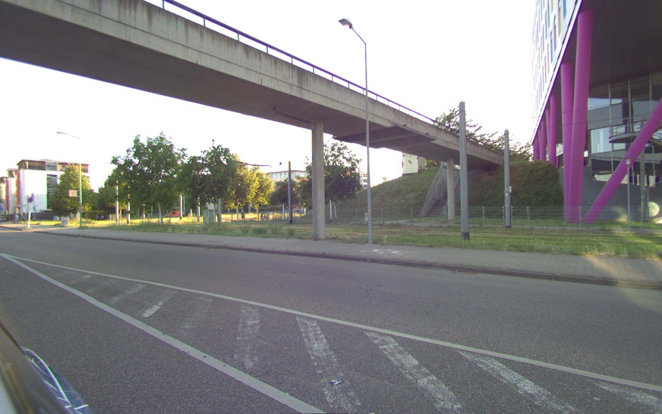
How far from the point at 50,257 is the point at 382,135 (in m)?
17.2

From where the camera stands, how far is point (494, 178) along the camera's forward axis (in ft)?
121

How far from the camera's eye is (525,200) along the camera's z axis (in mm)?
31573

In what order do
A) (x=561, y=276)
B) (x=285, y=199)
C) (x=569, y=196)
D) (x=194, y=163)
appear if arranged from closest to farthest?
(x=561, y=276)
(x=194, y=163)
(x=569, y=196)
(x=285, y=199)

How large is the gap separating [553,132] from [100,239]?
39331mm

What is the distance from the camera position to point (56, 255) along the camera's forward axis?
12.4 meters

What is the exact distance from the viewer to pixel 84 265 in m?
9.86

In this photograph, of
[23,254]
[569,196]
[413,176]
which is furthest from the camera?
[413,176]

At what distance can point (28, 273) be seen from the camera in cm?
846

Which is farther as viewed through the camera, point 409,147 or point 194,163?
point 409,147

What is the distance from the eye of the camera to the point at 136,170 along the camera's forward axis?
27.2 m

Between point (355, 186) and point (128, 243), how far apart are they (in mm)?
20593

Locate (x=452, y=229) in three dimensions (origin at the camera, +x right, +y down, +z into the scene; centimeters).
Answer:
(863, 156, 2341)

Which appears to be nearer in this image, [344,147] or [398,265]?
[398,265]

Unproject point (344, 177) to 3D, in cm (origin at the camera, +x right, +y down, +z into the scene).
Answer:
(178, -260, 3280)

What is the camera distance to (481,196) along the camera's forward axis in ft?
115

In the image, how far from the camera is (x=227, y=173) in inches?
970

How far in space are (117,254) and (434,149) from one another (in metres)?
22.5

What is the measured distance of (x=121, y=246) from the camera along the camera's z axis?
1601 centimetres

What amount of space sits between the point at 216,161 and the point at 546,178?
1190 inches

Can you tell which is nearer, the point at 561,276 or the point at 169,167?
the point at 561,276

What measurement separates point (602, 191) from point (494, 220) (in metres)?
7.16

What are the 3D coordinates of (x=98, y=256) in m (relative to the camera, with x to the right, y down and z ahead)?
(-7.85, 1.71, 11.87)
